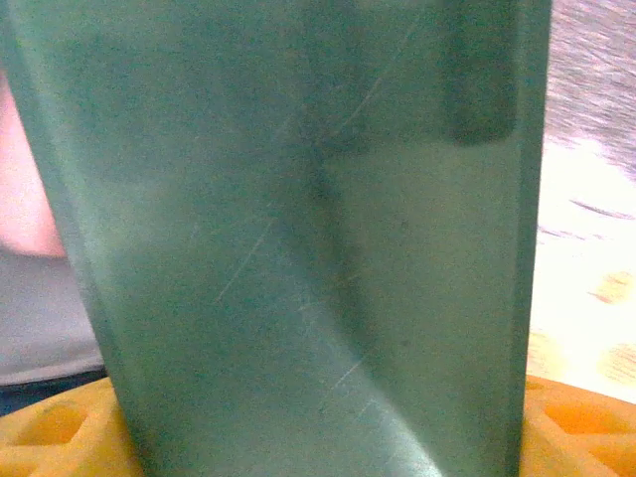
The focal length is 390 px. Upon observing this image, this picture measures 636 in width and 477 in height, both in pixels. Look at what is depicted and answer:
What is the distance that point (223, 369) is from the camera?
63 millimetres

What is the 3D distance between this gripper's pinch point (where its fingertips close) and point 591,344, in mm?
163

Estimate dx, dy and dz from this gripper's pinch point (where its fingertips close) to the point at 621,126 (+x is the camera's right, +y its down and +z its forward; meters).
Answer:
(0.142, -0.089, 0.090)

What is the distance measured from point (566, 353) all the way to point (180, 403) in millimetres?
197

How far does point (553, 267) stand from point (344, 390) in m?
0.172

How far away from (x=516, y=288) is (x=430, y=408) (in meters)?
0.025

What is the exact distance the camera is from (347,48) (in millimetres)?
50

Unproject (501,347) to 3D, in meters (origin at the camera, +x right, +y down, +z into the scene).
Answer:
(0.029, 0.018, 0.063)

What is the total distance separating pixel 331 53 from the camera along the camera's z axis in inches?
1.99

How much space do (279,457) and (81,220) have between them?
0.166ft

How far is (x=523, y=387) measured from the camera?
6.5 cm

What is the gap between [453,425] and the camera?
6.6 centimetres

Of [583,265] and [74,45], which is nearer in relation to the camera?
[74,45]

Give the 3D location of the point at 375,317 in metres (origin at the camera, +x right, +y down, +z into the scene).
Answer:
(0.009, 0.012, 0.061)

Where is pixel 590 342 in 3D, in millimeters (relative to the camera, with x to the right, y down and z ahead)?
(133, 51, 188)

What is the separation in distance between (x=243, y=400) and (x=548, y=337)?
0.184 meters

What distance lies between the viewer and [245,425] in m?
0.066

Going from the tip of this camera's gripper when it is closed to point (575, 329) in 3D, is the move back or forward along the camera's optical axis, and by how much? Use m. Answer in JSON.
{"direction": "forward", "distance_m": 0.097}

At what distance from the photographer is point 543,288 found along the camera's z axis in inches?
7.70

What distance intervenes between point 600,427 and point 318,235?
0.183 ft

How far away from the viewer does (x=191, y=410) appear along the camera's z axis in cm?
6.5

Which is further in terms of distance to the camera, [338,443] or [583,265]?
[583,265]

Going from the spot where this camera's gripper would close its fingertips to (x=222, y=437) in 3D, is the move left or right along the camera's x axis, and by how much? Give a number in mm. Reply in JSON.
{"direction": "left", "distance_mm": 18}

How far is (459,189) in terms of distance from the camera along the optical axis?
0.184 ft
